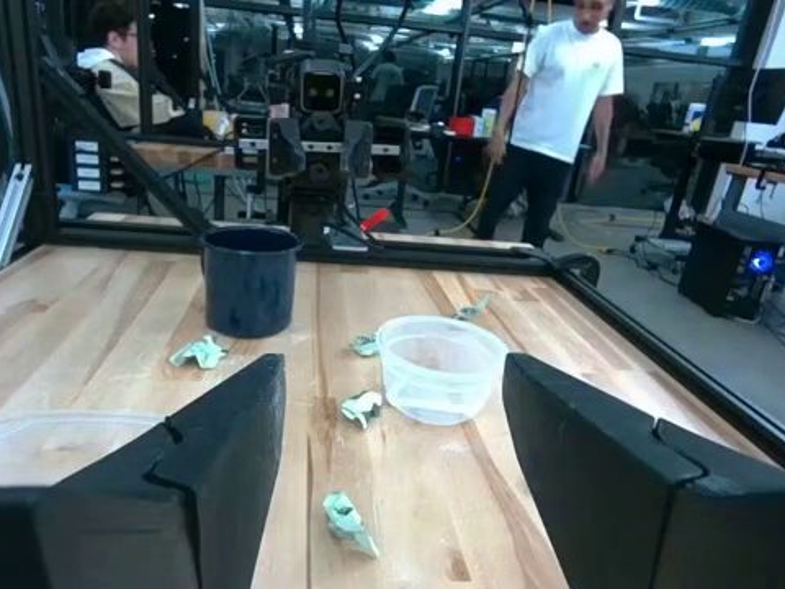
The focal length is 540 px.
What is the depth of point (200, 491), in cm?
6.4
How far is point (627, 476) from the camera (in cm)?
6.6
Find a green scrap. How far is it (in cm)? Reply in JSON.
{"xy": [344, 516], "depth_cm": 32.0}
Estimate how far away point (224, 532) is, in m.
0.073
